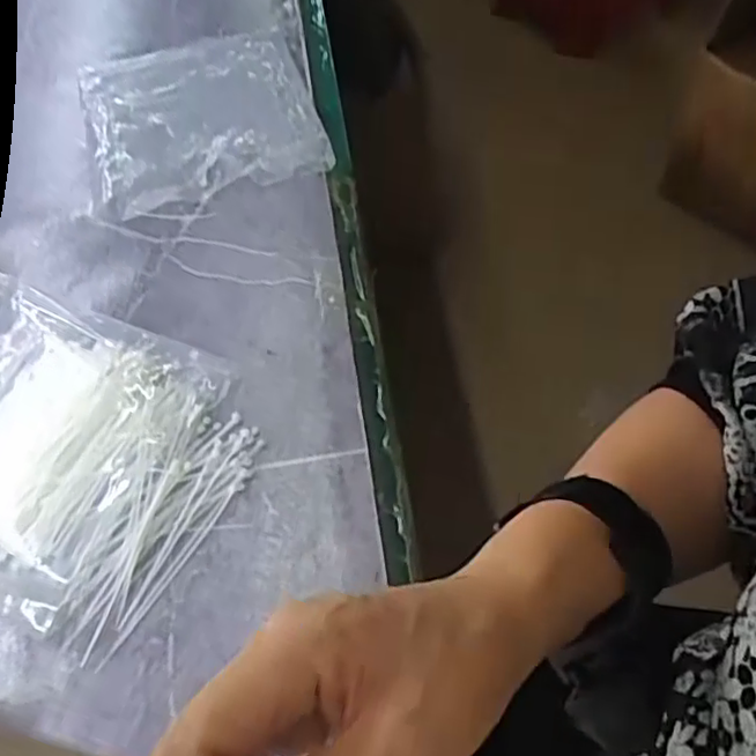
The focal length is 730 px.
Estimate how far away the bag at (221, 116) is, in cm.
65.5
